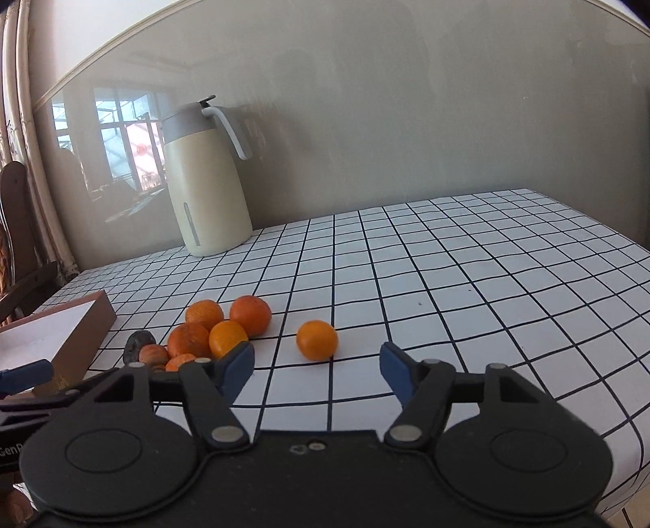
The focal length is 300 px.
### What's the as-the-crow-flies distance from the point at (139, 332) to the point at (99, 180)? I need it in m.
0.59 m

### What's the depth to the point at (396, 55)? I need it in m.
0.45 m

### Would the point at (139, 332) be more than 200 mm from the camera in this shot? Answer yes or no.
Yes

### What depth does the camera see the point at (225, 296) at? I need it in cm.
36 cm

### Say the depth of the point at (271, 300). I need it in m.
0.33 m

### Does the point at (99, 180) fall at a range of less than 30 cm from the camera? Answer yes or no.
No

